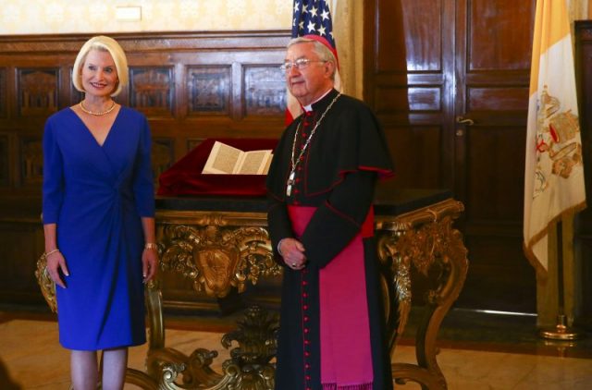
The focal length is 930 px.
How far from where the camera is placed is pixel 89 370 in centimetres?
383

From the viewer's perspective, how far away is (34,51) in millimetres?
8281

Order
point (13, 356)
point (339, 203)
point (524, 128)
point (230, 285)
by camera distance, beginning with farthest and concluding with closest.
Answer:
point (524, 128), point (13, 356), point (230, 285), point (339, 203)

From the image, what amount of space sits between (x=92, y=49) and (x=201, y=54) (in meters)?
4.15

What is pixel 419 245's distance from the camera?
4.25 metres

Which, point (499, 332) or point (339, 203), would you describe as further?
point (499, 332)

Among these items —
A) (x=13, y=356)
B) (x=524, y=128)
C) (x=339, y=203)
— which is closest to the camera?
(x=339, y=203)

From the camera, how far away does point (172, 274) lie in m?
7.68

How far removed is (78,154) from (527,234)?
3.89m

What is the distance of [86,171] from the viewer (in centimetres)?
374

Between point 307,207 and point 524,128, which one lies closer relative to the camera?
point 307,207

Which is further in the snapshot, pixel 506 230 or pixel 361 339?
pixel 506 230

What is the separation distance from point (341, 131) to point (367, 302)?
0.67m

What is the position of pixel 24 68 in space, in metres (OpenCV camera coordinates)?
(-2.42, -1.13, 8.34)

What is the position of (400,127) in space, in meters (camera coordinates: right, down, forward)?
(0.88, -0.57, 7.80)

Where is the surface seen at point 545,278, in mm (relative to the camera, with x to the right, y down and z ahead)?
(1799, 604, 6742)

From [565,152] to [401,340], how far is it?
1759 millimetres

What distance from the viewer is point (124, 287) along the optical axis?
3830 millimetres

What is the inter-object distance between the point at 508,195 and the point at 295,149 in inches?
165

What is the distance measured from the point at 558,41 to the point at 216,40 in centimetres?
282

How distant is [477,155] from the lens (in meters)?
7.61

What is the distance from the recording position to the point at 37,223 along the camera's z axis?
7918mm

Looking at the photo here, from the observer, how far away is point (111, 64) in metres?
3.80
